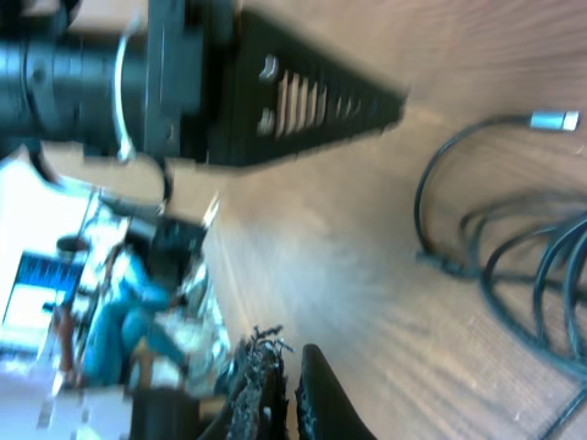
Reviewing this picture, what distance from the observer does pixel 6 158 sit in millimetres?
192

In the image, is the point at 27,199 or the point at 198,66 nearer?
the point at 198,66

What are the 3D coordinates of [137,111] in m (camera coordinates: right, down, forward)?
(-0.062, -0.043, 0.159)

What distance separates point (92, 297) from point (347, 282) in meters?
2.569

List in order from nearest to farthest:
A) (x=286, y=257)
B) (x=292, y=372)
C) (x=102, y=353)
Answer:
1. (x=292, y=372)
2. (x=286, y=257)
3. (x=102, y=353)

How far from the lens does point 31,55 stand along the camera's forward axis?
156mm

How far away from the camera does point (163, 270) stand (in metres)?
3.676

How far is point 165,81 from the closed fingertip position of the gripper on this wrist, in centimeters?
10.2

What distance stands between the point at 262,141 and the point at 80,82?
0.075 m

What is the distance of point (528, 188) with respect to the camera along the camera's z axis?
0.268m

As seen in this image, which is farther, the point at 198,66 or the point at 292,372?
the point at 292,372

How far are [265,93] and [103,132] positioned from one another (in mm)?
70

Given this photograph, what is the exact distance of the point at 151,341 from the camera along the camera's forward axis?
1920 mm

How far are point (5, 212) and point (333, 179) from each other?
3.535 meters

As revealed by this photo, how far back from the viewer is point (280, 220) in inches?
23.28

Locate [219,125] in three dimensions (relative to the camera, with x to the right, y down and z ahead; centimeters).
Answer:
(-2.9, -3.8, 15.8)

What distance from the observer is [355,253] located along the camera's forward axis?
41.5 centimetres

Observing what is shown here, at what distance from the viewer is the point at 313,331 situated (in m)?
0.440

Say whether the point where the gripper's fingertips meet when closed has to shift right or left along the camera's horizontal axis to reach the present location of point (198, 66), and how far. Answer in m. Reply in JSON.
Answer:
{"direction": "left", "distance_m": 0.034}

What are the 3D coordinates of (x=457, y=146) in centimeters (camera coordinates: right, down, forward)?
(13.9, -6.3, 33.3)

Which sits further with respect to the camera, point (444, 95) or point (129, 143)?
point (444, 95)

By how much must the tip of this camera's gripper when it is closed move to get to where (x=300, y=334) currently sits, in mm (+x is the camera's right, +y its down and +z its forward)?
(7, 99, 368)

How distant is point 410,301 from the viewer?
33.2 centimetres

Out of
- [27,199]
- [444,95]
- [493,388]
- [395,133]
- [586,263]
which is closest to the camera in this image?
[586,263]

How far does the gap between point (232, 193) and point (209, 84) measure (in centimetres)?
68.7

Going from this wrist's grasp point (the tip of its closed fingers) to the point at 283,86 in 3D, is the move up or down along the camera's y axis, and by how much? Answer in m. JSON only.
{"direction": "up", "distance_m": 0.090}

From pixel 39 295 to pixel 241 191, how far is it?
2.376 meters
